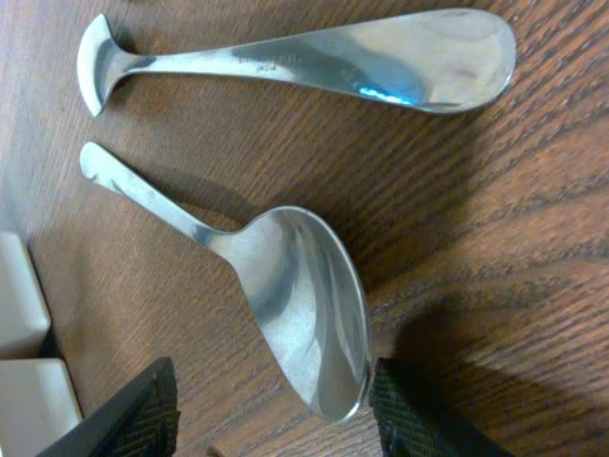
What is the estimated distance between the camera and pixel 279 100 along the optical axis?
0.384ft

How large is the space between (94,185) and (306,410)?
0.508 ft

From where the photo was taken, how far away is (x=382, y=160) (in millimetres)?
98

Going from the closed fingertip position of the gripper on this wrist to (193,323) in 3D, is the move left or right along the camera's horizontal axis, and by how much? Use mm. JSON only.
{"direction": "left", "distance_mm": 35}

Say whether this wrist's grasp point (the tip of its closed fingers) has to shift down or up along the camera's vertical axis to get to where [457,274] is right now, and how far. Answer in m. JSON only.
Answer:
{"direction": "up", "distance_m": 0.025}

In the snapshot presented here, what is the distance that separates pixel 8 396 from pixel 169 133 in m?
0.177

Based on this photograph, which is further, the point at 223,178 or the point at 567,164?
the point at 223,178

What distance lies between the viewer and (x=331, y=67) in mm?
97

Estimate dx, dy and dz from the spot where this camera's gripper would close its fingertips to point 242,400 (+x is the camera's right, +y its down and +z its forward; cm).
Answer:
(-1.4, 2.4, 4.3)

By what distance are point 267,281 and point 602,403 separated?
73mm

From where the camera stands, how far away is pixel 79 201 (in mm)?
216

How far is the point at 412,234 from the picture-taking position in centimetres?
9.4

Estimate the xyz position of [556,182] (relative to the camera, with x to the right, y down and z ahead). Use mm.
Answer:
(45, -8, 76)

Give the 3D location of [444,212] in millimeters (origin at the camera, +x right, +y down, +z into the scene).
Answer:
(29, -3, 89)

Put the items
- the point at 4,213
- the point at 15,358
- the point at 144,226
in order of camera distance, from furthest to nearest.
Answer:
1. the point at 4,213
2. the point at 15,358
3. the point at 144,226

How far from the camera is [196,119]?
0.143 meters

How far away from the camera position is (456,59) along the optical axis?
0.083 metres

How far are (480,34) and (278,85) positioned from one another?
0.180 feet

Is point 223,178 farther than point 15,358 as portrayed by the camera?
No

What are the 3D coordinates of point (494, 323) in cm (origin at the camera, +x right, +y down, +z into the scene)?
(3.8, 1.9, 8.5)

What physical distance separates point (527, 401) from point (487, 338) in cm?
1.3

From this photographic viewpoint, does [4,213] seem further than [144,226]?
Yes

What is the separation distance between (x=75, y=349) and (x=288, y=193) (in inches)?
7.79

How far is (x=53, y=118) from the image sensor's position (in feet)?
0.762

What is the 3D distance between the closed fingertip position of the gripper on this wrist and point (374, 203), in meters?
0.047

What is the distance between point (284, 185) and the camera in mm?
118

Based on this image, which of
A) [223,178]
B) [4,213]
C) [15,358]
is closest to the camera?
[223,178]
